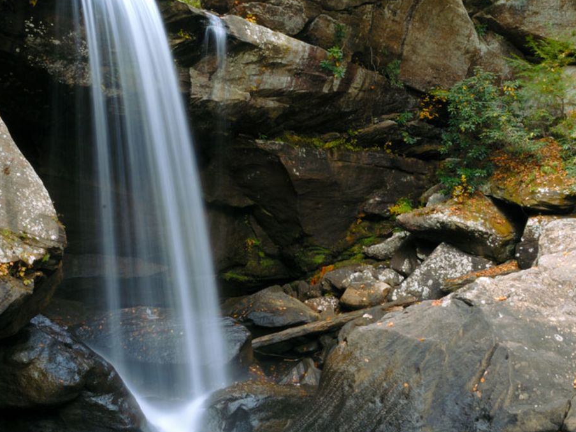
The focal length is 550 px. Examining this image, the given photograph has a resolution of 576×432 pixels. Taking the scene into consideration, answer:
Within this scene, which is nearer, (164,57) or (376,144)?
(164,57)

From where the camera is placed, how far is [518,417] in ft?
22.9

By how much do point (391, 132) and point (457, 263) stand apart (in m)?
3.91

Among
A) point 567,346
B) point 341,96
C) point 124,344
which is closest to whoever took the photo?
point 567,346

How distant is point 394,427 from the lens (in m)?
7.33

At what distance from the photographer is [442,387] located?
743 cm

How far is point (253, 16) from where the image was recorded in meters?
12.3

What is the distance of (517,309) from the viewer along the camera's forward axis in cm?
816

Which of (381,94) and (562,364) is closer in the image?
(562,364)

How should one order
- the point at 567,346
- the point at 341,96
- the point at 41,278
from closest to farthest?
the point at 41,278
the point at 567,346
the point at 341,96

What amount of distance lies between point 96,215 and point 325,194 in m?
5.22

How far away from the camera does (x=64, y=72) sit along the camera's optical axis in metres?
9.98

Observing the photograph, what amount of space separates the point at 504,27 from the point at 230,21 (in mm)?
8156

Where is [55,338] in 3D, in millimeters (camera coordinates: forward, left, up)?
(7512, 3151, -1651)

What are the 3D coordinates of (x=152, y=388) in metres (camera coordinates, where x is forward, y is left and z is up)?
(9.67, 2.36, -3.01)

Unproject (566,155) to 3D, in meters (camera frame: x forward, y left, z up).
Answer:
(12.11, -6.14, 1.33)

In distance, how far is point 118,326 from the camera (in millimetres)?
10491

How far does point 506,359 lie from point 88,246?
350 inches

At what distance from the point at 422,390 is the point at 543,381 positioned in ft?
5.16

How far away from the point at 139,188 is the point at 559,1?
12116 millimetres

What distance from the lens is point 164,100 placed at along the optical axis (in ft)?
35.8

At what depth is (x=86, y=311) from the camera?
11.8 metres

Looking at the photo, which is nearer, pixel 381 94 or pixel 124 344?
pixel 124 344
